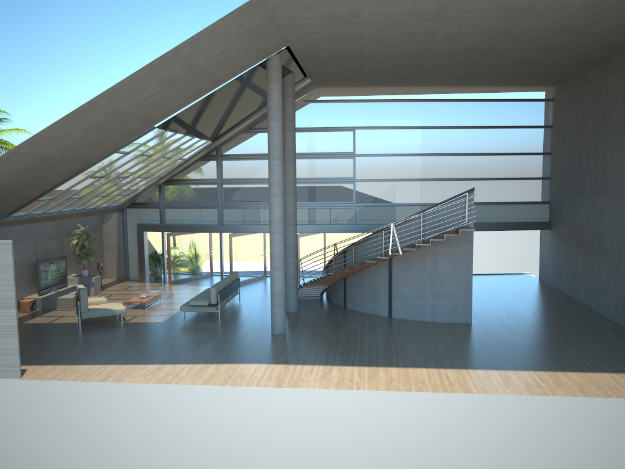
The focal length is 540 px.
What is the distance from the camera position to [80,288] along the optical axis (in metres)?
14.7

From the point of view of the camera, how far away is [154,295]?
17.4 metres

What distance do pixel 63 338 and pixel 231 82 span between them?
7.63 meters

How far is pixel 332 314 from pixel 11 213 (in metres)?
9.05

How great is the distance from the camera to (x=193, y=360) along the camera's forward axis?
11762 millimetres

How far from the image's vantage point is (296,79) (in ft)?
53.8

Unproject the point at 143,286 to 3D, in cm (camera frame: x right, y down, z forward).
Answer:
(-631, 195, 2018)

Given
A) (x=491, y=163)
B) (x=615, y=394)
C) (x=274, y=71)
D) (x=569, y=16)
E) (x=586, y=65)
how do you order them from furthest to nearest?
(x=491, y=163)
(x=586, y=65)
(x=274, y=71)
(x=569, y=16)
(x=615, y=394)

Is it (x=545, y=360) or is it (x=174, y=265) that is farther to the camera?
(x=174, y=265)

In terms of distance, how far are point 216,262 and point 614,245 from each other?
17.2 metres

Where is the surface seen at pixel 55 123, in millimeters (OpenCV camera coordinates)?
(-4845, -2091, 10218)

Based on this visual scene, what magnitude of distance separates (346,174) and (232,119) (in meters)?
4.80

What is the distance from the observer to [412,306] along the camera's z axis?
14.9 meters

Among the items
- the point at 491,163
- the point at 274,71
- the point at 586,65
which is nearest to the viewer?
the point at 274,71

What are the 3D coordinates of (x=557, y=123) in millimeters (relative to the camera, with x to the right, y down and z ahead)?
(8646, -3930, 19097)

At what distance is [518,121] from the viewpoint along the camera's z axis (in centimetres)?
1965

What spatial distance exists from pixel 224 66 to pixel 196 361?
6.53 m

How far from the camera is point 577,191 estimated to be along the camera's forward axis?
17.2 metres

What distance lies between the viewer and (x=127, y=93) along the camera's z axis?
1065 cm

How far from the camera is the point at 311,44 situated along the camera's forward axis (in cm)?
1305

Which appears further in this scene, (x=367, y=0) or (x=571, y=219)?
(x=571, y=219)

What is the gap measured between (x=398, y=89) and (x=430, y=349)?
10.7 meters

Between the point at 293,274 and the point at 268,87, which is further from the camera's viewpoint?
the point at 293,274
